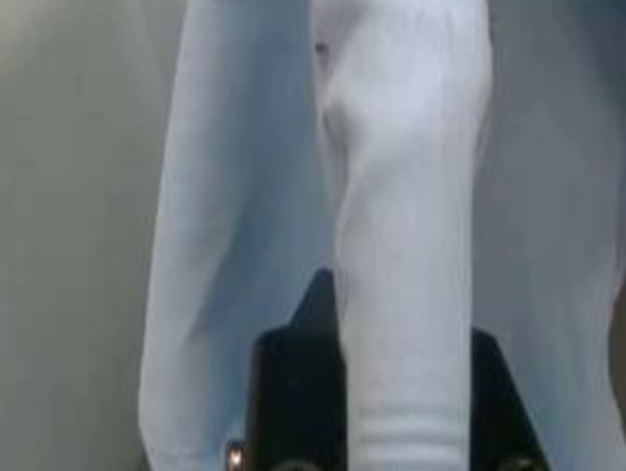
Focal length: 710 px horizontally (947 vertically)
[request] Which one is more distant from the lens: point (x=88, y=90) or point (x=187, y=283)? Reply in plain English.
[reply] Probably point (x=88, y=90).
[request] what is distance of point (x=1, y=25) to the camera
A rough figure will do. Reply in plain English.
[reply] Looks like 25 inches.
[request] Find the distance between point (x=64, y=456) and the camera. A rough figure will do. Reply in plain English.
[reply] Point (x=64, y=456) sits about 26 inches away.
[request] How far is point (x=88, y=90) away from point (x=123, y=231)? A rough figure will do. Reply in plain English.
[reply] approx 4 inches
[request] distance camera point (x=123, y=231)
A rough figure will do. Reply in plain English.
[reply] About 29 inches from the camera.
